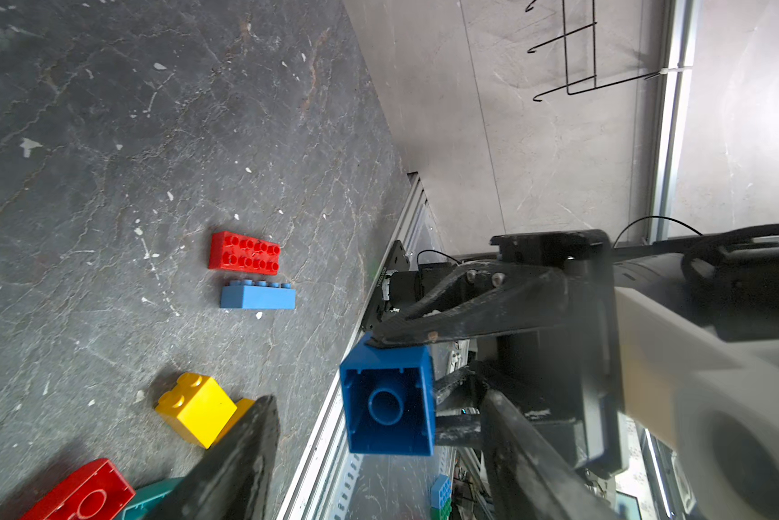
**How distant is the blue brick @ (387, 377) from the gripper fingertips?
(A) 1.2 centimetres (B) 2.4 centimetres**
(B)

